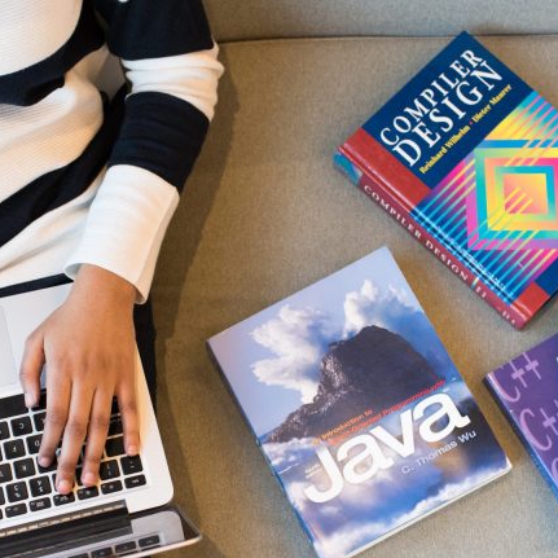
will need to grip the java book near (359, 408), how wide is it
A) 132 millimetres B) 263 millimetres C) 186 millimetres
C

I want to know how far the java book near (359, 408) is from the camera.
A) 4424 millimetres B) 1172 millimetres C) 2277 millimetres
B

